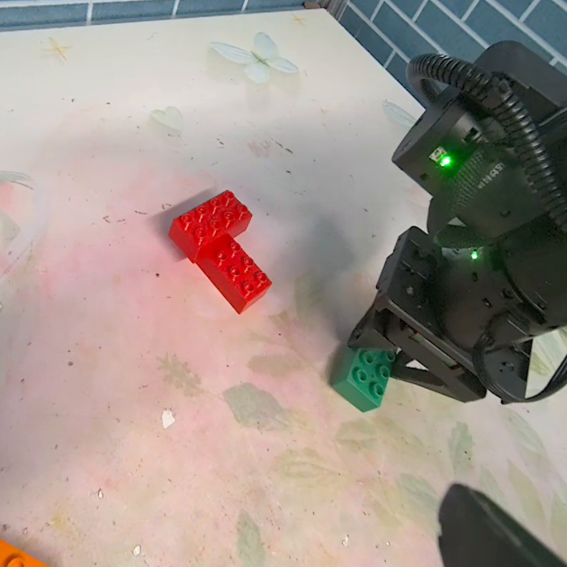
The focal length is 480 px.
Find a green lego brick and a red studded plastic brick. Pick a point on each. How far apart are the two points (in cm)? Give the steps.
Green lego brick: pixel (364, 365), depth ≈ 35.6 cm
Red studded plastic brick: pixel (239, 279), depth ≈ 37.6 cm
Gap across the image ≈ 10.8 cm
Depth gap = 37.6 - 35.6 = 2.0 cm
Distance = sqrt(gap across the image^2 + depth gap^2) = sqrt(10.8^2 + 2.0^2) = 11.0 cm
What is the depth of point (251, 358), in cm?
36.2
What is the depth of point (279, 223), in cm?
45.0
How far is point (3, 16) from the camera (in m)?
0.504
